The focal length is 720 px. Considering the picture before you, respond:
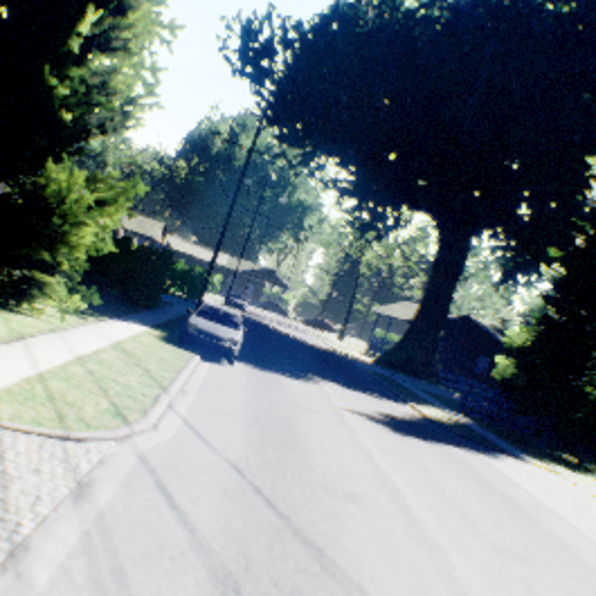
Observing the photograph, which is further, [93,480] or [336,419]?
[336,419]

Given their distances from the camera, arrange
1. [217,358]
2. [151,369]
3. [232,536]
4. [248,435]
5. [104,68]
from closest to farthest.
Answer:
[232,536] < [248,435] < [151,369] < [104,68] < [217,358]

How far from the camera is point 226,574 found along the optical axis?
21.3 feet

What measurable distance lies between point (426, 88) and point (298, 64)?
10.0 m

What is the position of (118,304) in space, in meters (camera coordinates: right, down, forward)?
(-7.94, 0.28, 30.81)

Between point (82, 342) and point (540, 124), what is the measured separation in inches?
1575

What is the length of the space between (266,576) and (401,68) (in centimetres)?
4902

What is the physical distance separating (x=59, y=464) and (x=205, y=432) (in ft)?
14.9

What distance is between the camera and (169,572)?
240 inches

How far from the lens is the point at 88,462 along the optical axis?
323 inches

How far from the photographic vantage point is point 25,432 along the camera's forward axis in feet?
27.2

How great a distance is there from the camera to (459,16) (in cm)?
5155

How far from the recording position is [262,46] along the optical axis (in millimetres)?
54620

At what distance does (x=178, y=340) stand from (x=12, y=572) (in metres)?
17.8

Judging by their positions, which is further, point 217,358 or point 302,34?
point 302,34

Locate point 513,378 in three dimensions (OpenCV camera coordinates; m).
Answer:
(9.56, 3.63, 33.48)

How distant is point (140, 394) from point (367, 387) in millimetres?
21267

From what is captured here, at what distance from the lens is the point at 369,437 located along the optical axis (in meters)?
18.1

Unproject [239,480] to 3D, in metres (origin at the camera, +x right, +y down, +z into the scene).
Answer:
(-0.83, 2.48, 9.81)

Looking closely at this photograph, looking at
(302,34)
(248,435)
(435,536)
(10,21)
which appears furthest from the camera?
(302,34)

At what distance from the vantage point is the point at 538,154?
49317 mm

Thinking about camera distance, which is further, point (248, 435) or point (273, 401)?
point (273, 401)

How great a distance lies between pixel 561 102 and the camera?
4656 cm
